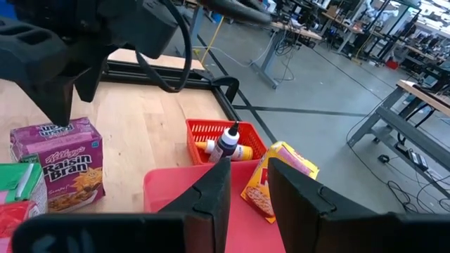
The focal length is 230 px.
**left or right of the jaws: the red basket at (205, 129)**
The answer is left.

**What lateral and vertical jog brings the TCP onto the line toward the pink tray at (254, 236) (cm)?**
About 3.4 cm right and 23.4 cm down.

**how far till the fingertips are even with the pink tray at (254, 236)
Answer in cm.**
I'd say 18.2 cm.

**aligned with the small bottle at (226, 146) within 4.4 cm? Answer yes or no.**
No.

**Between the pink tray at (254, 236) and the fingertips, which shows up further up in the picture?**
In the picture, the fingertips appear further up.

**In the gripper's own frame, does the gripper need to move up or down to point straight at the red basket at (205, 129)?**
Shift down.

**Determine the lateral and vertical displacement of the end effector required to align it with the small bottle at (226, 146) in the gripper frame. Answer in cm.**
You'd move 1.1 cm left and 10.8 cm down.

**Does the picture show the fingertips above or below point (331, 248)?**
The fingertips appear above point (331, 248) in the picture.

